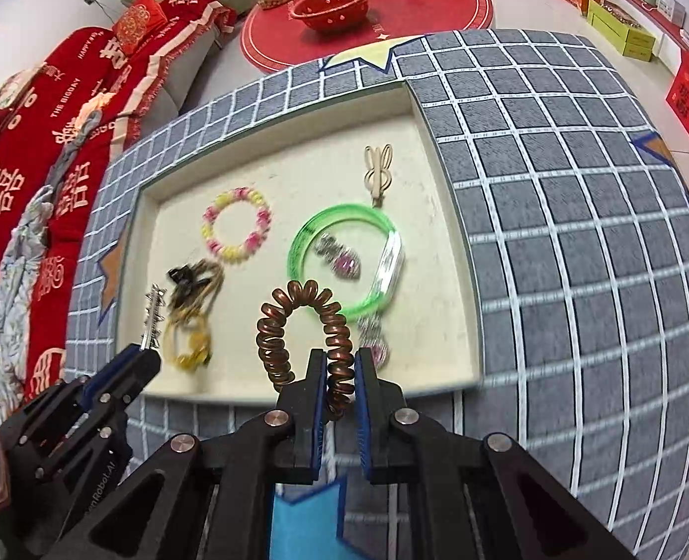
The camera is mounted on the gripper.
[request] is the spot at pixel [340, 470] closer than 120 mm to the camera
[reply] No
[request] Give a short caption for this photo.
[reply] Gripper holding a brown coiled hair tie
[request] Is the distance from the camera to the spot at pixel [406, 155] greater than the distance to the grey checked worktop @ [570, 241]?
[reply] Yes
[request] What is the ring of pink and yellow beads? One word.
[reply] Bracelet
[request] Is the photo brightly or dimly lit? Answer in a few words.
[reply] Brightly lit
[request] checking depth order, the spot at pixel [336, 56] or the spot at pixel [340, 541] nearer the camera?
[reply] The spot at pixel [340, 541]
